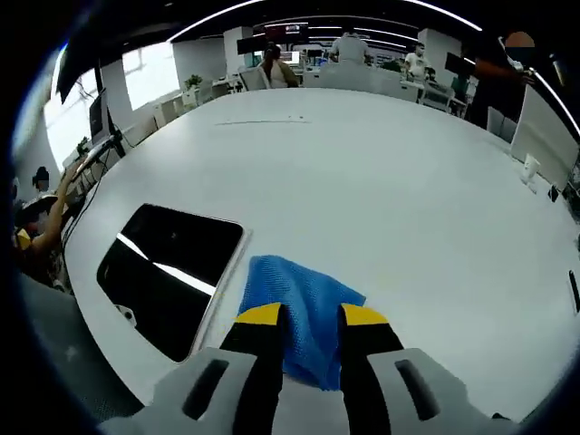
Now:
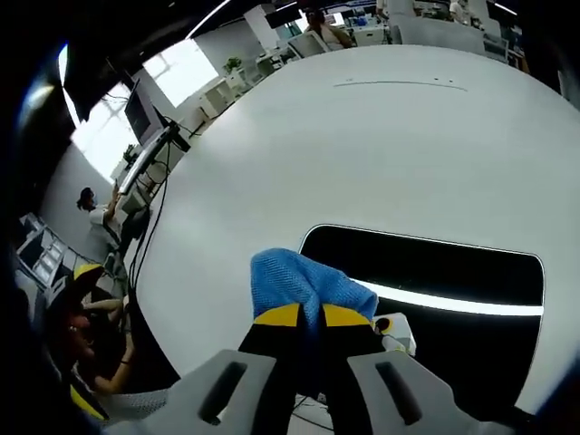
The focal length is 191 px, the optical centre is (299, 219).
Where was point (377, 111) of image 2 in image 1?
[219, 143]
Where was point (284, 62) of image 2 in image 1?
[237, 90]
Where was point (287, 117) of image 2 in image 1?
[176, 145]
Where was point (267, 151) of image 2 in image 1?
[152, 167]
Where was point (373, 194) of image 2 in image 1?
[173, 191]
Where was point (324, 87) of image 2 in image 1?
[213, 123]
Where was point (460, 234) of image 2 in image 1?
[196, 209]
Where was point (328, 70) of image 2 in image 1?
[233, 107]
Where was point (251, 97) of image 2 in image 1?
[176, 123]
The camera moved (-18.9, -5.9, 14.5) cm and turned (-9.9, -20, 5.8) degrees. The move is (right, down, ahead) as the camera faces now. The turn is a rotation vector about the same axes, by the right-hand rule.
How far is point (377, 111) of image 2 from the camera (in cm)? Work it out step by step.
In image 1: (219, 143)
Lens distortion: too large to triangulate
Depth ≈ 24.9 cm
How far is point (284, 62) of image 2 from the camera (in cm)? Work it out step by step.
In image 1: (237, 90)
Lens distortion: too large to triangulate
Depth ≈ 280.0 cm
